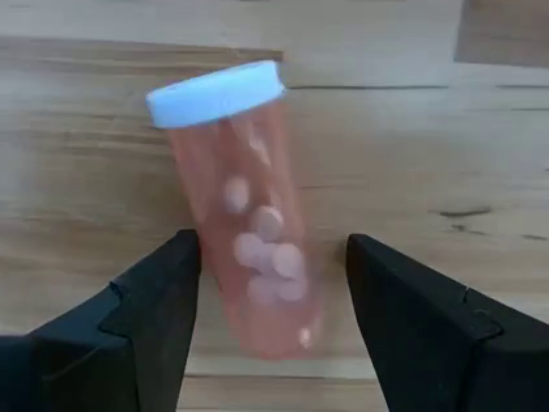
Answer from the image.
**From fingertips to the pink medicine bottle, what's the distance, in m? Digits only.**
0.014

